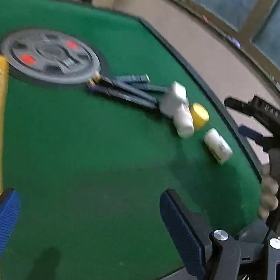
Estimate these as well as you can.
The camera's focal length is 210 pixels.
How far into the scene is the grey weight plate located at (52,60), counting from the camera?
Approximately 338 mm.
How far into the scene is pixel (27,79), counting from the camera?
Approximately 281 mm.
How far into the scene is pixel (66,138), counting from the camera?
Approximately 252 mm.
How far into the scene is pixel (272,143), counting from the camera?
Approximately 316 mm.
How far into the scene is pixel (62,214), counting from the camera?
Approximately 192 mm.
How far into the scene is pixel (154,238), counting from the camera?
Approximately 227 mm.
